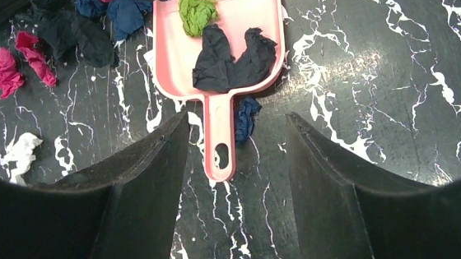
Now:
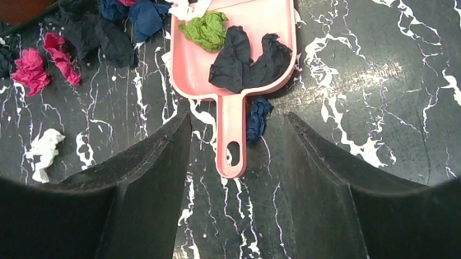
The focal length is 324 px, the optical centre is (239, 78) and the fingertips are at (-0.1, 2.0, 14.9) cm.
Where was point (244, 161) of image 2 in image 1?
[233, 163]
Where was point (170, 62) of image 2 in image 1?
[153, 61]
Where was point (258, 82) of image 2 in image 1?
[245, 79]
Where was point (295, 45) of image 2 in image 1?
[283, 43]
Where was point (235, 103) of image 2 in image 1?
[223, 103]
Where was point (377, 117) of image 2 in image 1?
[366, 115]
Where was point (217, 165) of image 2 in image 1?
[205, 168]
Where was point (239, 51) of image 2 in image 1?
[219, 50]
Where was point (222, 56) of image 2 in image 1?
[203, 58]
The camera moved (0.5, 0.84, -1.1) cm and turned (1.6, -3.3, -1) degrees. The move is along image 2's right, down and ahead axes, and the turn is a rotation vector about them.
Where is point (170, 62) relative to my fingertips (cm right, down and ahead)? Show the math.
Match in image 1: (153, 61)
Lens distortion: small
With the camera's turn undone = (153, 61) rotated by (-1.6, 3.3, 1) degrees = (173, 69)
Shift in y = 69 - 62 = 7 px, too small to triangulate
Depth: about 35.6 cm
Right of the camera = (x - centre x) * depth / focal length = (170 - 239) * 35.6 / 324 = -7.6 cm
Down from the camera = (y - centre y) * depth / focal length = (62 - 78) * 35.6 / 324 = -1.8 cm
Offset = (right, down, depth) - fingertips = (-7.6, -1.8, 35.6) - (-0.1, 2.0, 14.9) = (-7.5, -3.8, 20.7) cm
Between the fingers? no
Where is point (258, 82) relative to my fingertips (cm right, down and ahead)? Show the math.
Match in image 1: (245, 79)
Lens distortion: small
With the camera's turn undone = (245, 79) rotated by (-1.6, 3.3, 1) degrees = (264, 88)
Shift in x = 264 - 258 = 6 px, too small to triangulate
Depth: about 33.4 cm
Right of the camera = (x - centre x) * depth / focal length = (258 - 239) * 33.4 / 324 = 2.0 cm
Down from the camera = (y - centre y) * depth / focal length = (82 - 78) * 33.4 / 324 = 0.4 cm
Offset = (right, down, depth) - fingertips = (2.0, 0.4, 33.4) - (-0.1, 2.0, 14.9) = (2.1, -1.6, 18.5) cm
Between the fingers? no
